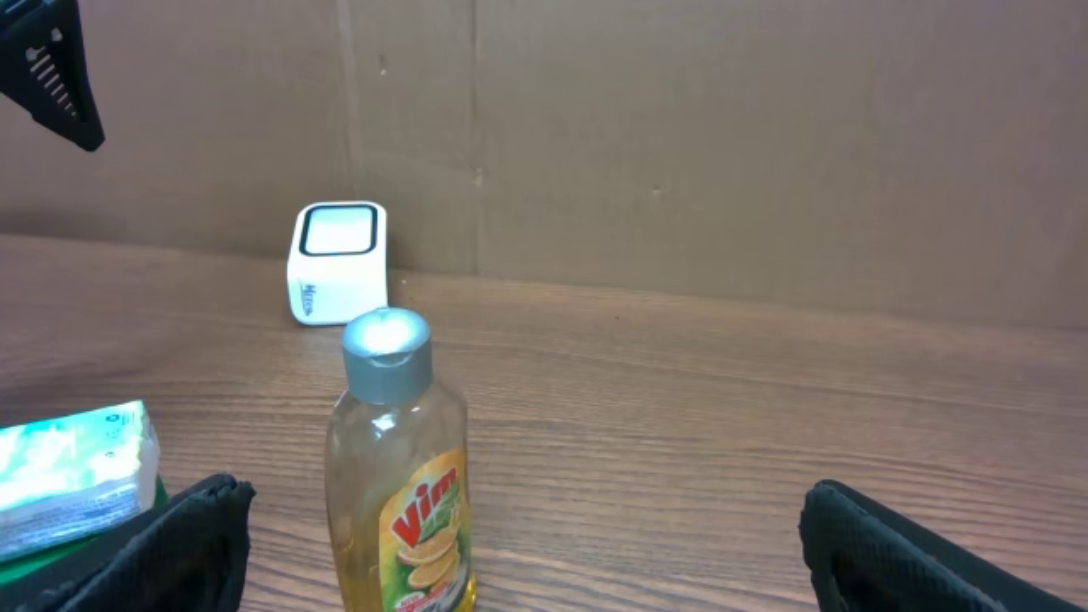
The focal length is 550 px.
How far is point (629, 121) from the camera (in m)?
0.556
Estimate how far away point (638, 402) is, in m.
0.435
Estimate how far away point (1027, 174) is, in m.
0.515
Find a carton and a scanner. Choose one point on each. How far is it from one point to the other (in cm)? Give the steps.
Carton: pixel (77, 480), depth ≈ 19.7 cm
Scanner: pixel (340, 260), depth ≈ 51.6 cm
Gap in the image plane ≈ 10.6 cm
Depth gap = 51.6 - 19.7 = 31.9 cm
Distance = √(gap in the image plane² + depth gap²) = √(10.6² + 31.9²) = 33.6 cm
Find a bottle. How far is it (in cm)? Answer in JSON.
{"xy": [400, 468], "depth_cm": 19.9}
